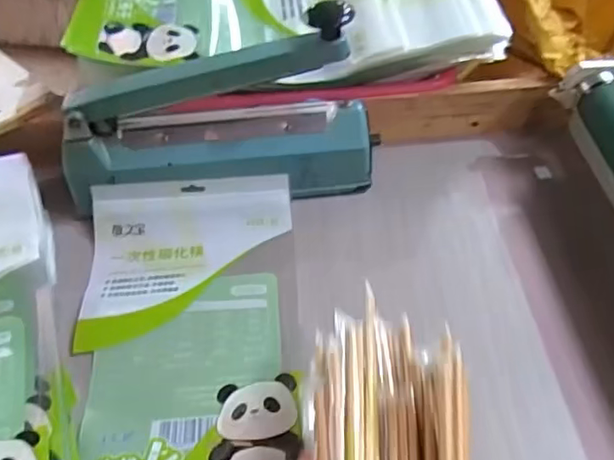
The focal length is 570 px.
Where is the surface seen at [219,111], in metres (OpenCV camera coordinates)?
(-0.085, -0.115, 0.562)

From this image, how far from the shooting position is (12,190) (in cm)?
54.8

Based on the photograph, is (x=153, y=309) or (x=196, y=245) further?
(x=196, y=245)

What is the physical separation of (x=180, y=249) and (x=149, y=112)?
0.135 meters

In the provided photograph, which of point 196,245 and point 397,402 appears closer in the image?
point 397,402

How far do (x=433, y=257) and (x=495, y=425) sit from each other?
173 millimetres

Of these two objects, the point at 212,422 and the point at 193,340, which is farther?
the point at 193,340

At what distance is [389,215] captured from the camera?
59.6cm

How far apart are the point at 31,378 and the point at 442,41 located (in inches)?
19.21

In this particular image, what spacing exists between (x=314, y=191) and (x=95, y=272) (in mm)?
230

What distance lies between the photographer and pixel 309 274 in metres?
0.545

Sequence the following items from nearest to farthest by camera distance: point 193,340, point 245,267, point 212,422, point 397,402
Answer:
point 397,402 < point 212,422 < point 193,340 < point 245,267

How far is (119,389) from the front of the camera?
1.528 feet

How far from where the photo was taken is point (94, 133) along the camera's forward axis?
549 mm

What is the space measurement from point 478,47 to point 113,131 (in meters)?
0.379

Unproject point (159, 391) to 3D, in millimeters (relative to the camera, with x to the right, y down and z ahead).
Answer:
(-120, 132, 466)

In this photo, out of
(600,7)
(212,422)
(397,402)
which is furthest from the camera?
(600,7)

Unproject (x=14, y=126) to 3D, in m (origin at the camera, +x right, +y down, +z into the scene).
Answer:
(-0.299, -0.106, 0.595)

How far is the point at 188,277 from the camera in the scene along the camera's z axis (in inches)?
21.24

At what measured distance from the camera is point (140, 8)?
637 millimetres

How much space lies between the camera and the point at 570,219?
57.7cm

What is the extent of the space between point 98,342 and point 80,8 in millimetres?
362

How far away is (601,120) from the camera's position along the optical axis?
0.522 metres
